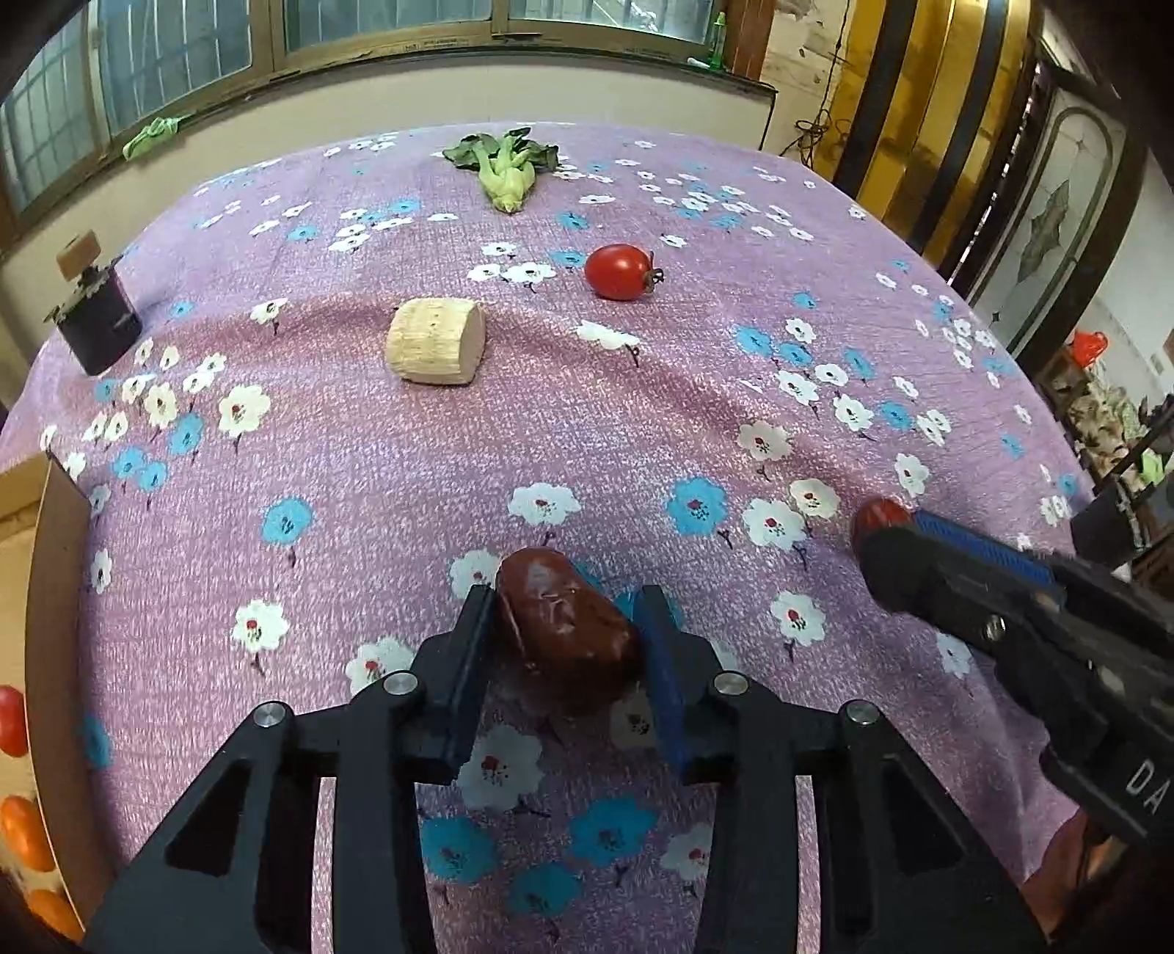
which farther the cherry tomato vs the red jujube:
the cherry tomato
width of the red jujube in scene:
25 mm
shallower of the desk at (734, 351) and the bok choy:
the desk
